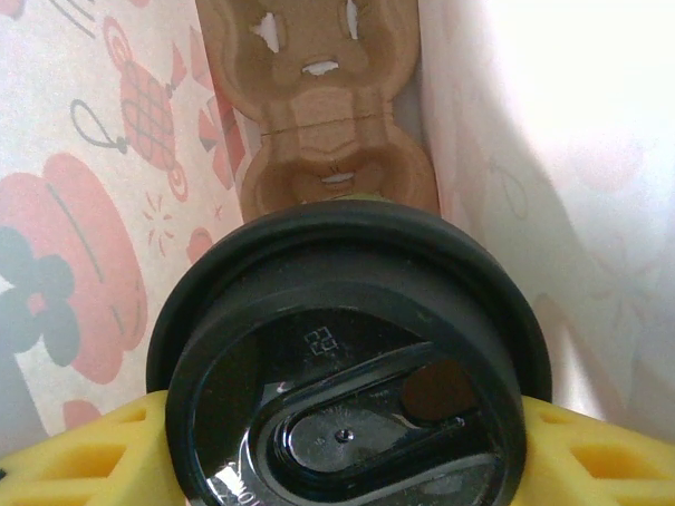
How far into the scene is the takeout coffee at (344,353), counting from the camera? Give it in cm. Estimated at 8.1 centimetres.
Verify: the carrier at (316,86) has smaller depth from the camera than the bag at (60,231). no
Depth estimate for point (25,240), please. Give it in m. Looks like 0.088 metres.
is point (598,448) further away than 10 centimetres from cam no
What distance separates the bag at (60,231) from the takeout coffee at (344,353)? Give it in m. About 0.071 metres.
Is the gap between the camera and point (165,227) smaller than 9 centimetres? no
